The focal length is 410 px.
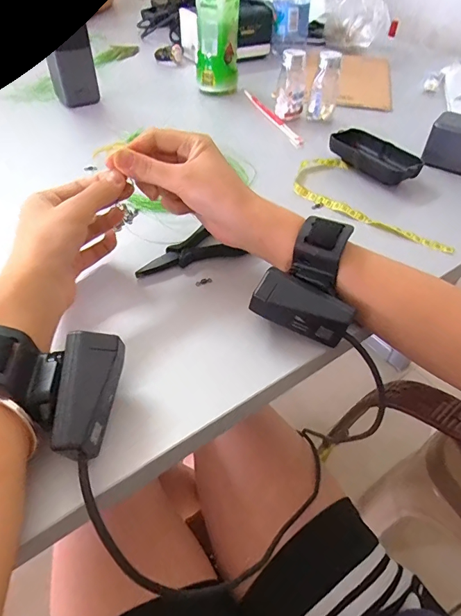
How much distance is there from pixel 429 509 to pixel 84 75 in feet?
2.605

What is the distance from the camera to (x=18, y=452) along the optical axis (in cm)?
21.3

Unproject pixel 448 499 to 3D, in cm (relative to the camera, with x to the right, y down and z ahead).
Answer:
(29.6, 25.9, 56.0)

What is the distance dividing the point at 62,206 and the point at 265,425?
1.168ft

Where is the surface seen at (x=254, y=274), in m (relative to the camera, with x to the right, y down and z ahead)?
(0.020, -0.028, 0.347)

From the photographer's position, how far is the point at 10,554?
19.3 cm

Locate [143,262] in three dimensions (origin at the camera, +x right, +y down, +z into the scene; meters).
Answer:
(-0.077, -0.040, 0.365)

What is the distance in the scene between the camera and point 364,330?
12.70 inches

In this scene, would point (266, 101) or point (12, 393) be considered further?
point (266, 101)

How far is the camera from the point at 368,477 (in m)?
0.946

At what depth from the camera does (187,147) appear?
32.7cm

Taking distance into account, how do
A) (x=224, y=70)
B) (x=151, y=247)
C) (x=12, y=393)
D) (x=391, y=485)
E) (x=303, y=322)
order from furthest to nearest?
1. (x=391, y=485)
2. (x=224, y=70)
3. (x=151, y=247)
4. (x=303, y=322)
5. (x=12, y=393)

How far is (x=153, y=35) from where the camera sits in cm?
82.8

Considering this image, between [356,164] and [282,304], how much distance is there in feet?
0.885

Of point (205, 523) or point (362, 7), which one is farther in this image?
point (362, 7)

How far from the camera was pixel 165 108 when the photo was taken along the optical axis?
622 mm

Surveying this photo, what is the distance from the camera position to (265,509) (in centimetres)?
44.7

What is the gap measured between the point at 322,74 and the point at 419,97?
0.735 ft

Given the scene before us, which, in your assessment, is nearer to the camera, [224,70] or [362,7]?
[224,70]

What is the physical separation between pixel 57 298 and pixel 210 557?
1.157 ft

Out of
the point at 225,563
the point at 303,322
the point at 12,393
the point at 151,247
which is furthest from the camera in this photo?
the point at 225,563

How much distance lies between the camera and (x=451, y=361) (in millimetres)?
288

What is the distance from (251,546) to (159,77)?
2.306 ft
